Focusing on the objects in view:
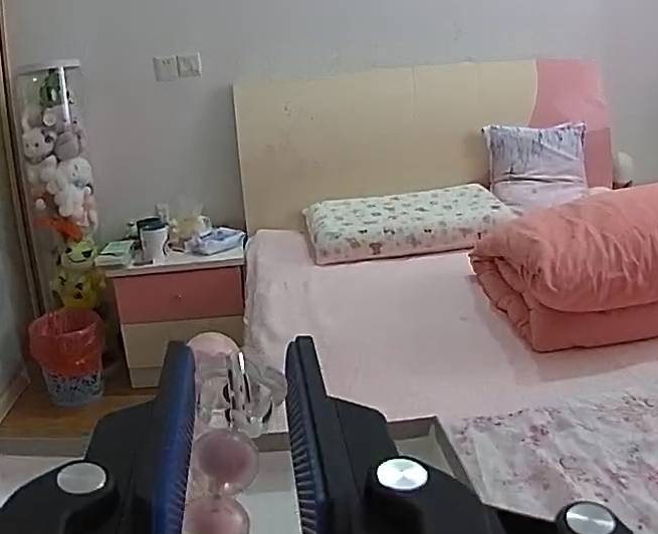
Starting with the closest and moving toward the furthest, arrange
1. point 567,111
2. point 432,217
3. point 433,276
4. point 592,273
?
point 592,273 → point 433,276 → point 432,217 → point 567,111

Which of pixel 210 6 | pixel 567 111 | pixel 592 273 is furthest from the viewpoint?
pixel 567 111

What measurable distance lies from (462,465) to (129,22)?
2.158 metres

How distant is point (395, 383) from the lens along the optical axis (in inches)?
46.02

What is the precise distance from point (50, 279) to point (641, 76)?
2544mm

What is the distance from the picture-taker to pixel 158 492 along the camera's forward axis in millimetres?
74

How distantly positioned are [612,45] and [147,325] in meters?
2.153

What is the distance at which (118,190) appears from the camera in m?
2.234

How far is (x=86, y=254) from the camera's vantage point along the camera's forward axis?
2.077 meters

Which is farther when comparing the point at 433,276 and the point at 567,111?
the point at 567,111

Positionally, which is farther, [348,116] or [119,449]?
[348,116]

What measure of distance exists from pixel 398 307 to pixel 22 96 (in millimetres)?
1525

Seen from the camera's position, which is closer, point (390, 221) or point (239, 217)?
point (390, 221)

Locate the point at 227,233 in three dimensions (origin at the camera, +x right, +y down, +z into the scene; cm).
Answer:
(-35.7, -11.8, 216.8)

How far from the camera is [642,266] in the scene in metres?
1.138

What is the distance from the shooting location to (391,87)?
218.8 centimetres

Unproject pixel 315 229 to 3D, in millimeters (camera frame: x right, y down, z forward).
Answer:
(-41, -118, 1947)

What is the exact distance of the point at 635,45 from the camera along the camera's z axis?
2319 mm

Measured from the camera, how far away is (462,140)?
7.375 feet

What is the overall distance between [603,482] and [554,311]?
0.869 m

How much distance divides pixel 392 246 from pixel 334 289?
289mm

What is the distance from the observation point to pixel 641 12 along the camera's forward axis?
2284 millimetres

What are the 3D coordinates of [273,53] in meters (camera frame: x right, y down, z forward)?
(-0.193, -0.780, 2.173)
